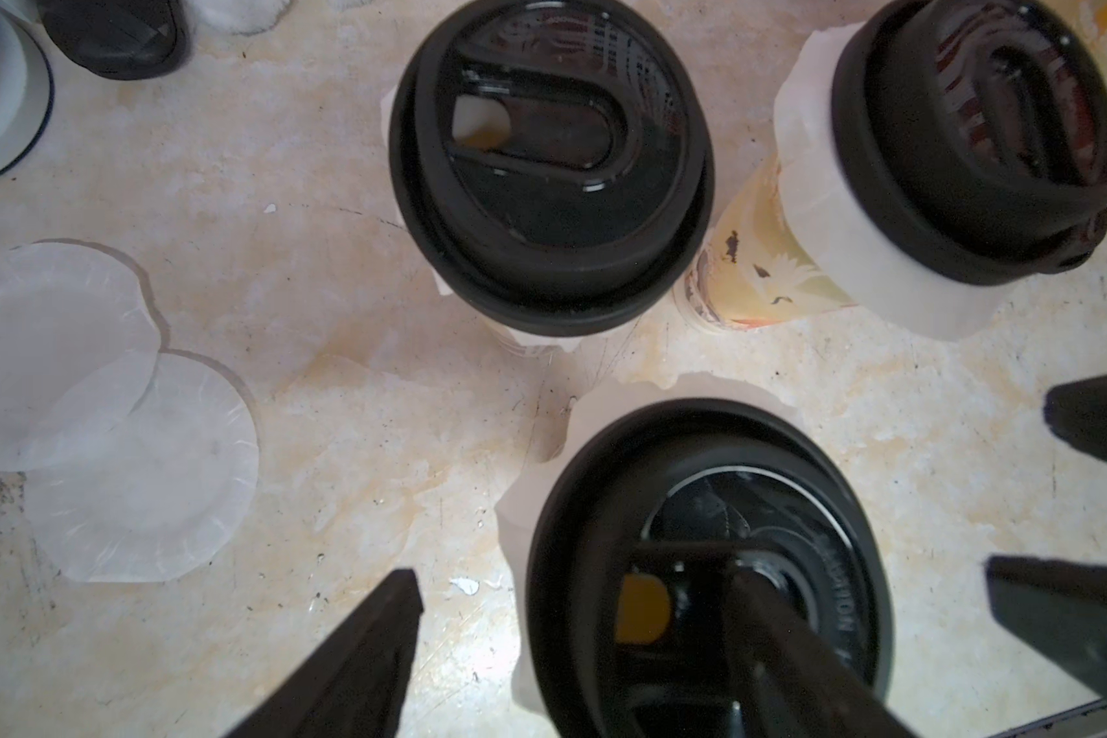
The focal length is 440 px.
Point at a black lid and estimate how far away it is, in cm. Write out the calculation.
Pixel: (558, 223)
Edges: (403, 215), (698, 106)
Span in pixels = sqrt((698 - 403)^2 + (215 - 106)^2) = 314 px
Actual span ≈ 7.8 cm
Distance from the camera = focal length * actual span / span in pixels = 440 * 7.8 / 314 = 10.9 cm
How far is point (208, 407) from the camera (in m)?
0.251
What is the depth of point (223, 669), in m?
0.236
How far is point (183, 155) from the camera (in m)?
0.272
